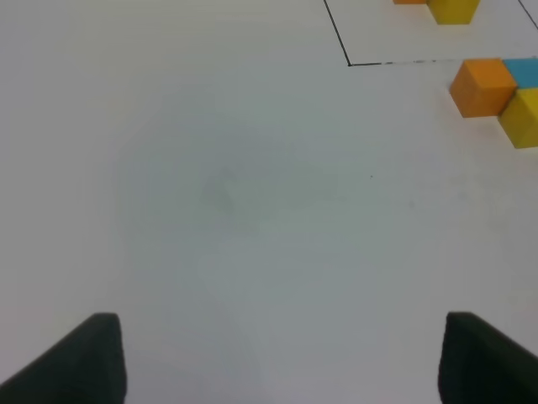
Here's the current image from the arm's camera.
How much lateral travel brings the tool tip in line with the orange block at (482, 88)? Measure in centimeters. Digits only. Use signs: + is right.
18.8
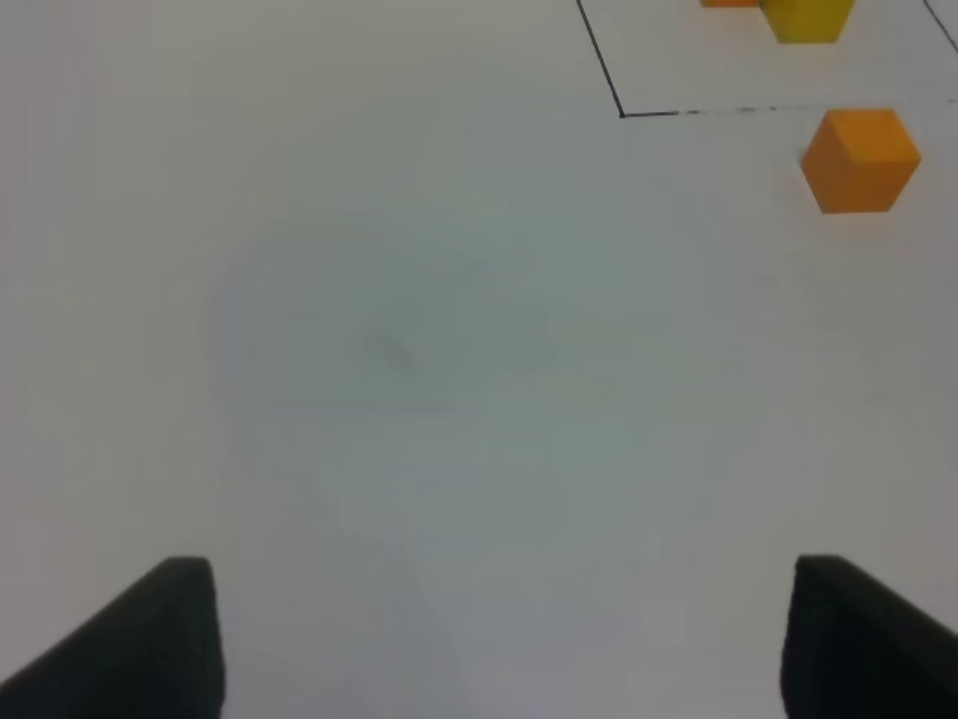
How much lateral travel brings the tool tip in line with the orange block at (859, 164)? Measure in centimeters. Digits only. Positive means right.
18.9
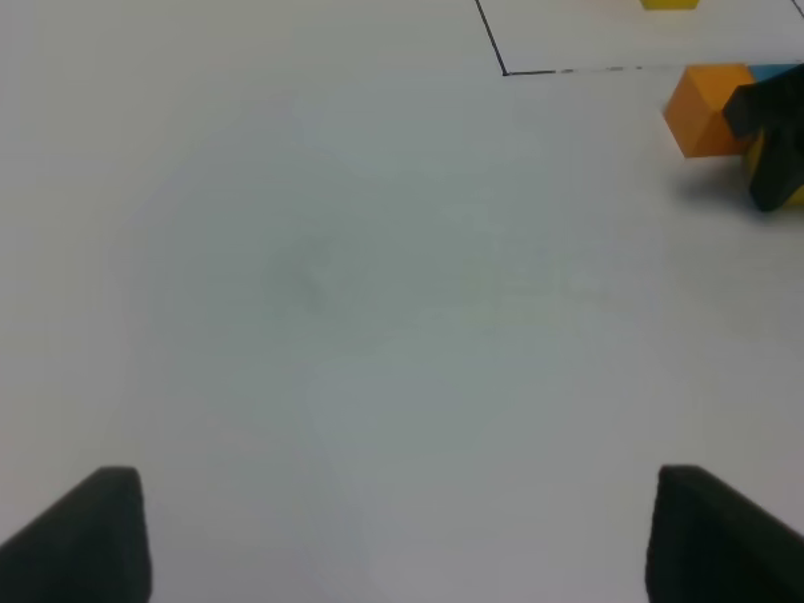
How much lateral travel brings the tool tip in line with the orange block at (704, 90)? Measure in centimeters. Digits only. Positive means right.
18.6
